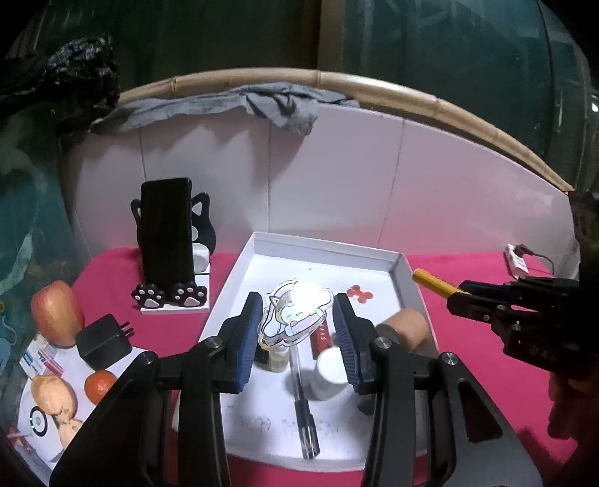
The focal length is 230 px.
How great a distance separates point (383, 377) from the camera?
62 millimetres

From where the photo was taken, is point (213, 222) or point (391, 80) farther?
point (391, 80)

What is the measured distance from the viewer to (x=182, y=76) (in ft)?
0.786

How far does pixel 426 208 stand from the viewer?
369 millimetres

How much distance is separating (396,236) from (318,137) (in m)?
0.227

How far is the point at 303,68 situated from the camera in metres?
0.326

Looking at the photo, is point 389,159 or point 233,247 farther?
point 233,247

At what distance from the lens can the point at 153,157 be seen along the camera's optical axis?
0.274 meters

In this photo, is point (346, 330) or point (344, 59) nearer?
point (346, 330)

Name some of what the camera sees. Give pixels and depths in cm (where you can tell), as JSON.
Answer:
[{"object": "pen", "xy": [301, 398], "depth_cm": 19.4}, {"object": "small bottle", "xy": [278, 359], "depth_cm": 20.1}, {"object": "desk", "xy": [462, 350], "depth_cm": 24.0}, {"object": "adapter", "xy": [517, 260]}, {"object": "cylinder", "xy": [410, 325], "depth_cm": 22.4}, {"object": "tray", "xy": [240, 269], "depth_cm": 31.5}]

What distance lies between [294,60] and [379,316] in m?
0.440

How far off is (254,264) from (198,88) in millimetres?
282

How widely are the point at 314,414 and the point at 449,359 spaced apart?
17.5cm

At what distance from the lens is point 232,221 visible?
34.8 cm

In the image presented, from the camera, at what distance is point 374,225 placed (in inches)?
14.91

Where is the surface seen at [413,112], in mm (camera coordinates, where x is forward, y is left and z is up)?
(309, -199, 225)

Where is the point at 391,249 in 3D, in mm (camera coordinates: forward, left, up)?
(410, -179, -7)

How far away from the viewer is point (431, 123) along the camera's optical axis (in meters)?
0.321
